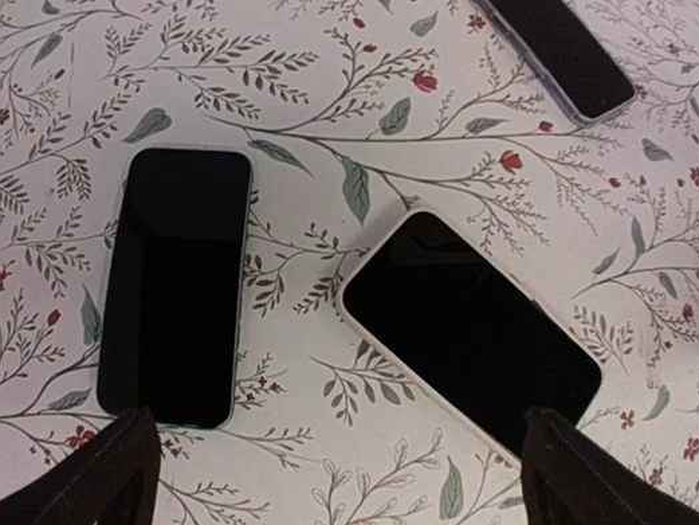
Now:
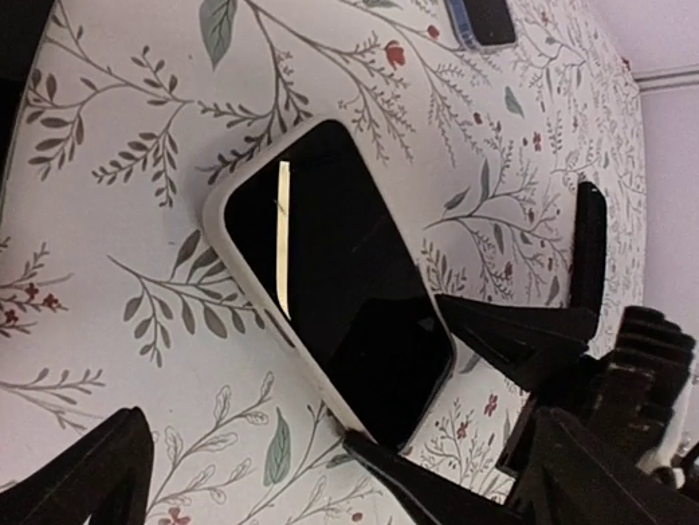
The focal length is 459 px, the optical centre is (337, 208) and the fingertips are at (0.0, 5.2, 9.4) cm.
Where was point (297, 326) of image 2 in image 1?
[434, 384]
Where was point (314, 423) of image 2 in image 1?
[483, 469]
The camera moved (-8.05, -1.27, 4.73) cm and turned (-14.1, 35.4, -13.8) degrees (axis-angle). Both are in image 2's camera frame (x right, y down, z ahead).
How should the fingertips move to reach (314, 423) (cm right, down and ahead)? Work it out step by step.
In image 1: (483, 469)
Lens distortion: too large to triangulate
Depth ≈ 18.1 cm
Right of the camera ≈ -1.0 cm
Down from the camera ≈ 9.1 cm
From the fingertips = (right, down, depth) - fingertips = (-1.0, 9.1, 18.1) - (0.0, 5.2, 9.4) = (-1.0, 3.9, 8.7) cm
If I closed now, would that point be between the fingertips? no
